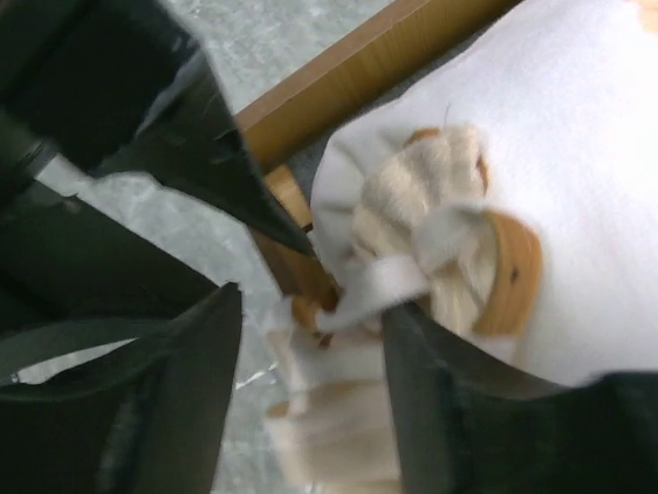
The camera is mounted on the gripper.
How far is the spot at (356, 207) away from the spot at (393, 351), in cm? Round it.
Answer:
5 cm
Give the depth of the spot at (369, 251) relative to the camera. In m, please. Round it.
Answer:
0.15 m
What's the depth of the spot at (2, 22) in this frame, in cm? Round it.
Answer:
5 cm
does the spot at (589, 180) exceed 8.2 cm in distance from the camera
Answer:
yes
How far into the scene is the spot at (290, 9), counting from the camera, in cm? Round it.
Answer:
31 cm
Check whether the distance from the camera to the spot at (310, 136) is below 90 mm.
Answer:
no
